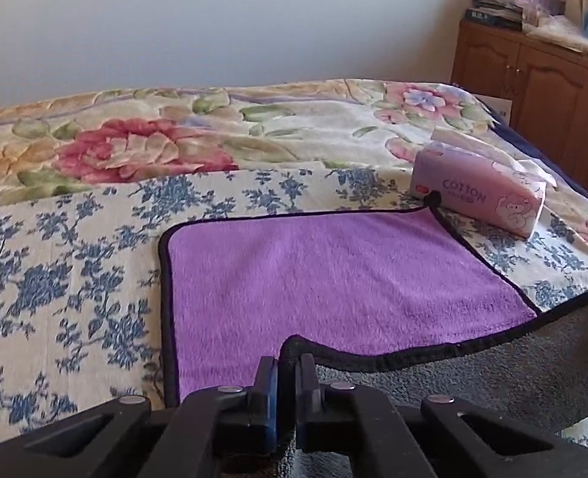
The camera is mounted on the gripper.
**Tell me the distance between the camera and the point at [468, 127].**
892 mm

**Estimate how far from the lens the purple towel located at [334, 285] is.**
346 mm

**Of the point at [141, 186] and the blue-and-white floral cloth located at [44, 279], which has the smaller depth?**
The blue-and-white floral cloth located at [44, 279]

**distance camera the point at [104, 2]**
1309 mm

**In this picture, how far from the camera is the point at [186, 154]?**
626 mm

